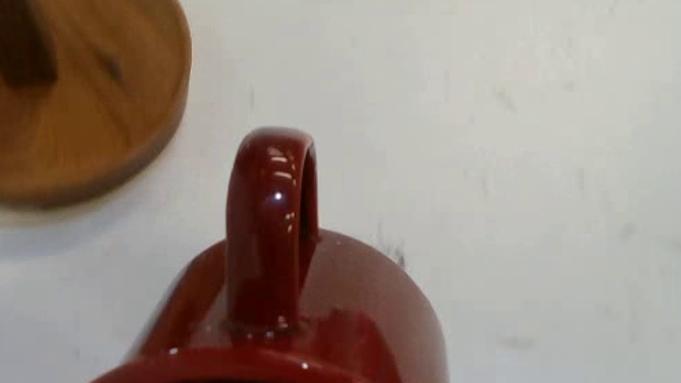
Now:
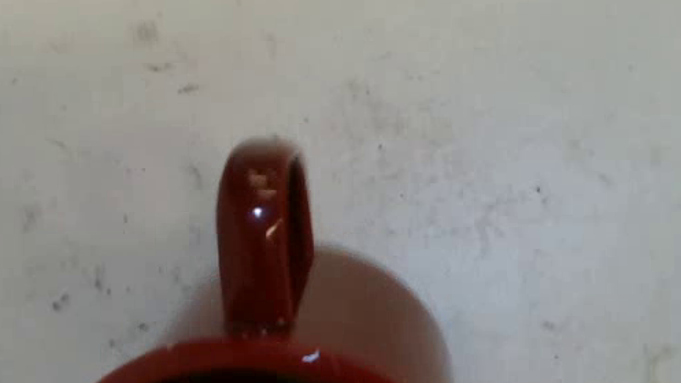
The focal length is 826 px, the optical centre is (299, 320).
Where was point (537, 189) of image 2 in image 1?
out of view
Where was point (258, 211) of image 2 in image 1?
moved
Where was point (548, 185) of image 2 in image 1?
out of view
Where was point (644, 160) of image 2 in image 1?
out of view
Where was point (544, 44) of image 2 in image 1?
out of view
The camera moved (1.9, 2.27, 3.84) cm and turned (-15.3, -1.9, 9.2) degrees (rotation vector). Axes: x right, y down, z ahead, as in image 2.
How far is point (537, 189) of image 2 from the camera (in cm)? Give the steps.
Same point in image 1: out of view, so can't triangulate
Depth by eye ~ 27.1 cm
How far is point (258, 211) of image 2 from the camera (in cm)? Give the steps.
Same point in image 1: it moved, so can't triangulate
Depth by eye ~ 14.3 cm
